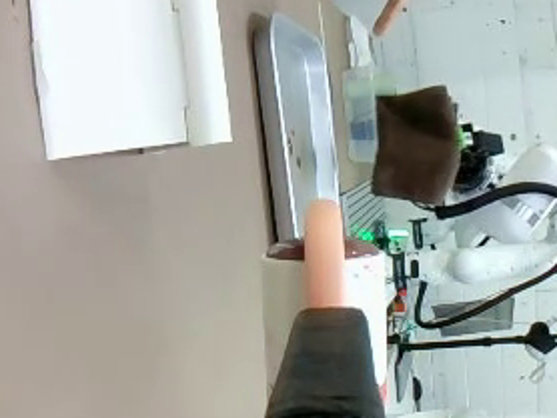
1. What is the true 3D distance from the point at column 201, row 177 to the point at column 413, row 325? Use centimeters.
It's about 230.4 centimeters.
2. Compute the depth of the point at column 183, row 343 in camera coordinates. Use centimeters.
The camera is 56.2 centimeters from the point at column 183, row 343.
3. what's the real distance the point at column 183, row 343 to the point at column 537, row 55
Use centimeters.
It's about 329.5 centimeters.
